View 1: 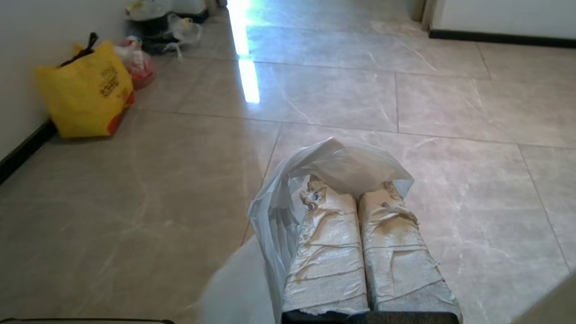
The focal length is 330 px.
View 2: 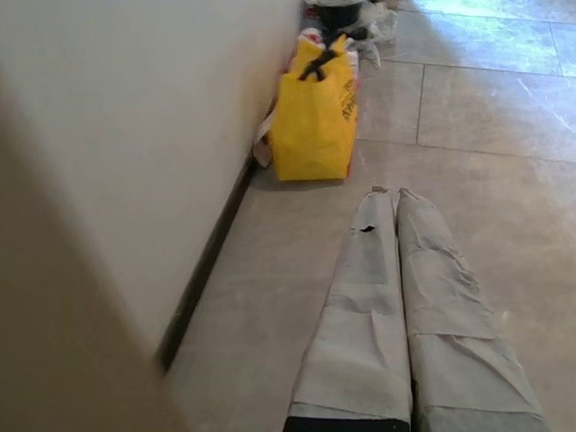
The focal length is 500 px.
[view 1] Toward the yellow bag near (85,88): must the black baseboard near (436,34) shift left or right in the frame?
left
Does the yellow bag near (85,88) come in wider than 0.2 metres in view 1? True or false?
true
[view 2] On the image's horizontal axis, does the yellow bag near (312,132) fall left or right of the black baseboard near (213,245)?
right
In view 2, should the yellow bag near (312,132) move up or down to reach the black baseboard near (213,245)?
down
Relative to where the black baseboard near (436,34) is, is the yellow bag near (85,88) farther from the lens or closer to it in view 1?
closer
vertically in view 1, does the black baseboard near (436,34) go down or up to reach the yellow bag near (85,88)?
down
